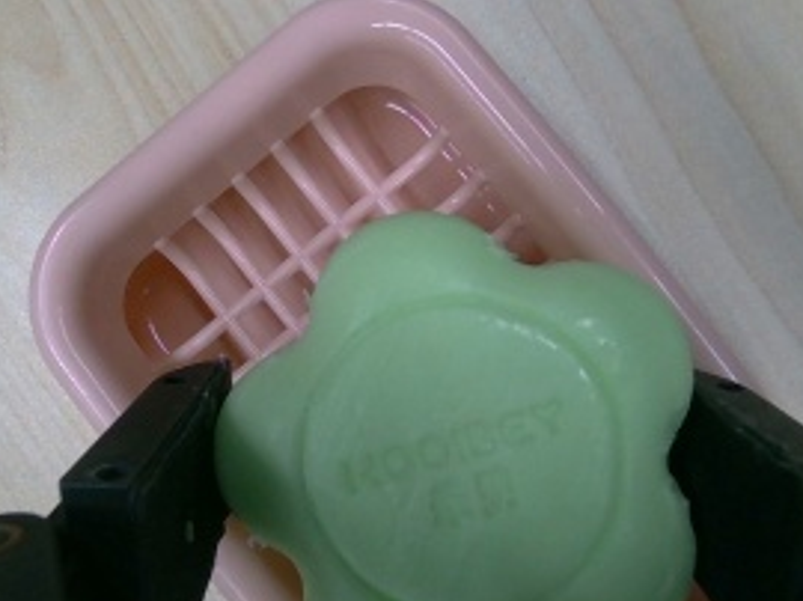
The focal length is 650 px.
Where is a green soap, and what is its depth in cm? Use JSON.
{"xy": [444, 435], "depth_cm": 6.8}
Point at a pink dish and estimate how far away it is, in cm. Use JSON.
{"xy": [367, 123], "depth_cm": 10.9}
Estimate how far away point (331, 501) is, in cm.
6.9
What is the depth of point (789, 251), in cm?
12.7
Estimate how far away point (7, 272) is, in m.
0.137
